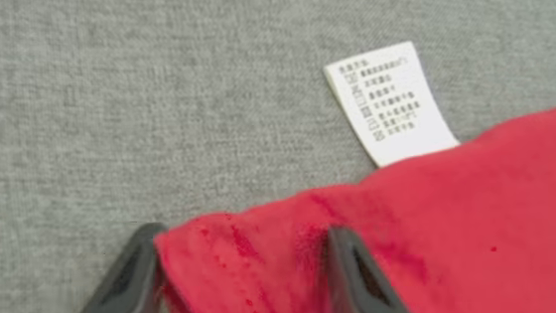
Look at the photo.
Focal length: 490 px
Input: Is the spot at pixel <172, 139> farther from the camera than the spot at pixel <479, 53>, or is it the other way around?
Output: the spot at pixel <479, 53>
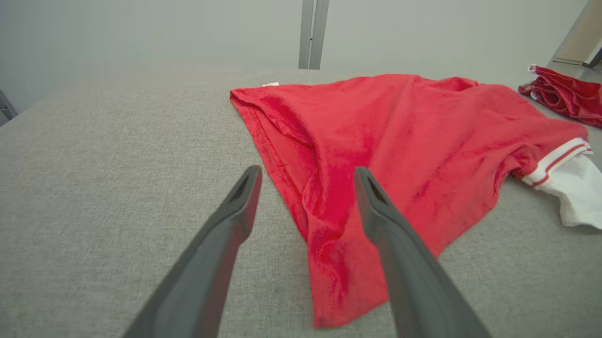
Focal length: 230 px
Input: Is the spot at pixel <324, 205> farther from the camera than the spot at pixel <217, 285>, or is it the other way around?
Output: the spot at pixel <324, 205>
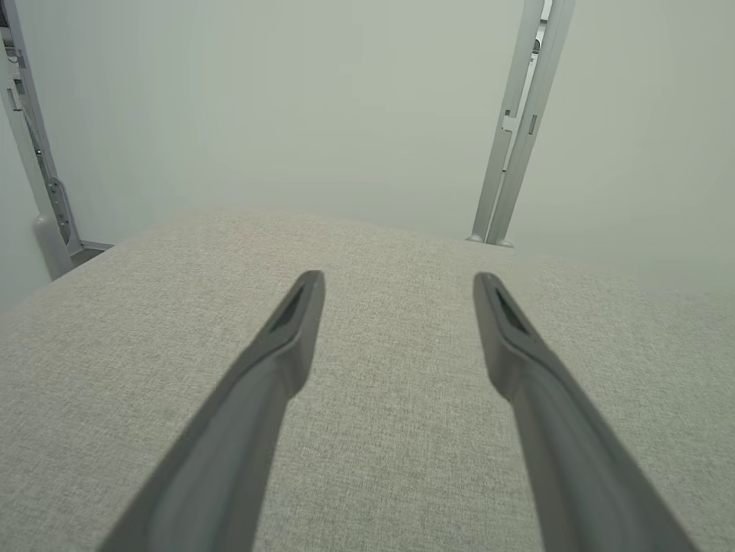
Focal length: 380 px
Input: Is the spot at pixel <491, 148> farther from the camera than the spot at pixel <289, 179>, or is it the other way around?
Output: the spot at pixel <289, 179>
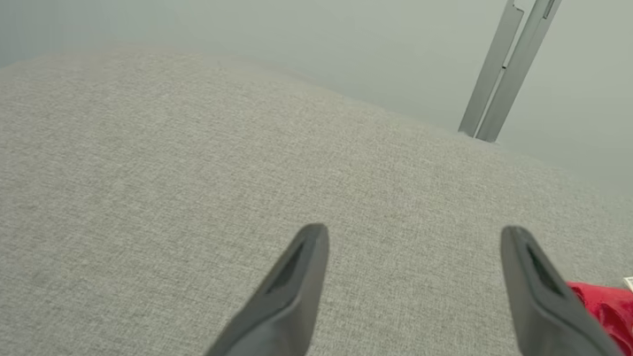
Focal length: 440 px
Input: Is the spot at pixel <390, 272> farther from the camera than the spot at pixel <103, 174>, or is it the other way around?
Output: the spot at pixel <103, 174>
